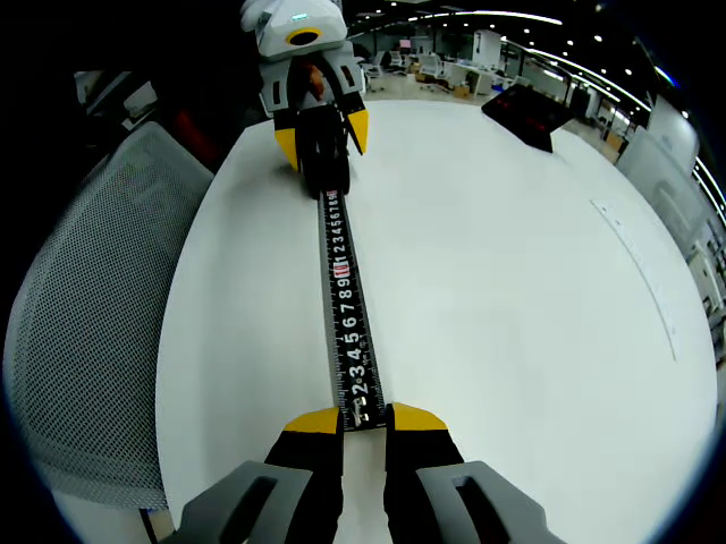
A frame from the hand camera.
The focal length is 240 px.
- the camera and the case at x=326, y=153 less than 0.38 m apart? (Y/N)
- Y.
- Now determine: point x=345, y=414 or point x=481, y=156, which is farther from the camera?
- Point x=481, y=156 is the farther one.
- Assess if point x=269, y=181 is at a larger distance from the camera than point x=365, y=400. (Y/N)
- Y.
